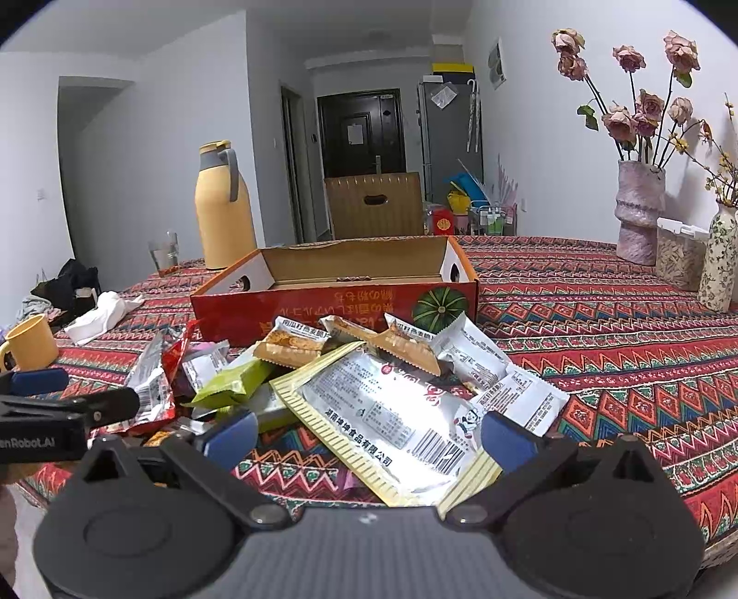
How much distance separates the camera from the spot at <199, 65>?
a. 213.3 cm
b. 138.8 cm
a.

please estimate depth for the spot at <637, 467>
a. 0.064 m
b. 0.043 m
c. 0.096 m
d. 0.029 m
a.

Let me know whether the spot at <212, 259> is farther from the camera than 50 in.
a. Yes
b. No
b.

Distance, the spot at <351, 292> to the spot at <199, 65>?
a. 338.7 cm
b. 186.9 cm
a.

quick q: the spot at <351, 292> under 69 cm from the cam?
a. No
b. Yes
b.

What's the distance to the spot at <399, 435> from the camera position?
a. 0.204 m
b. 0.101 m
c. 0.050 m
a.

